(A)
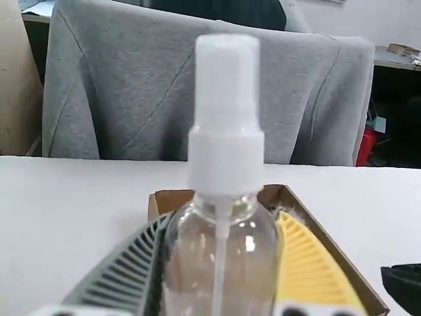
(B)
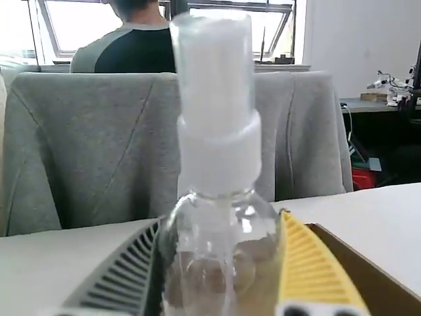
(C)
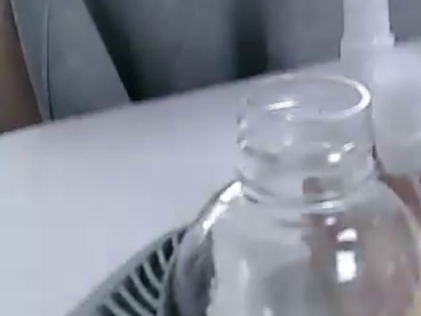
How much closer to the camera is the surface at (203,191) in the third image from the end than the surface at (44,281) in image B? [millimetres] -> 208 mm
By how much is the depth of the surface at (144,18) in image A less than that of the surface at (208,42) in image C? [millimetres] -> 134 mm
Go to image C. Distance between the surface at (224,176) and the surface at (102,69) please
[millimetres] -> 164 mm
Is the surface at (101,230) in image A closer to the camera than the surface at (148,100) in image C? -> yes
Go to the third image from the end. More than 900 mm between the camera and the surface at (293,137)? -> no
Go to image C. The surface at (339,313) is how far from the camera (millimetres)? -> 117 mm
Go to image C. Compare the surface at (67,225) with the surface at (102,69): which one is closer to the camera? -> the surface at (67,225)
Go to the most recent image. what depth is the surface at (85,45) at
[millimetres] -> 519 mm
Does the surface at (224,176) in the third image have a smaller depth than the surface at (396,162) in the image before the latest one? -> yes
